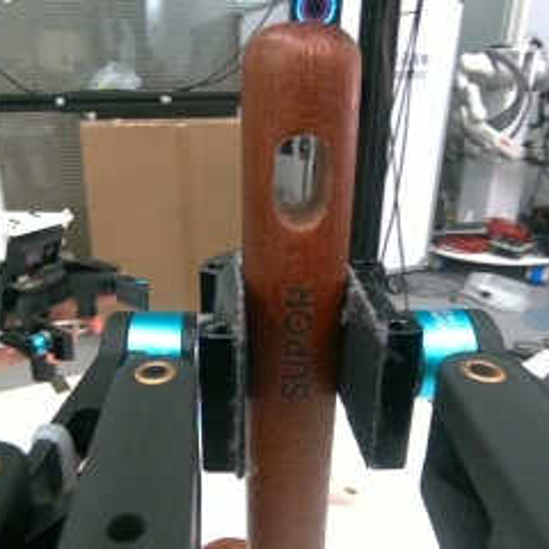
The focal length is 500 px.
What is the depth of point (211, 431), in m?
0.082
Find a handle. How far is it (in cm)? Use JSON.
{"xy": [300, 65], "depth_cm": 7.7}
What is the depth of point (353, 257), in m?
1.510
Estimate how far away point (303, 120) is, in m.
0.080
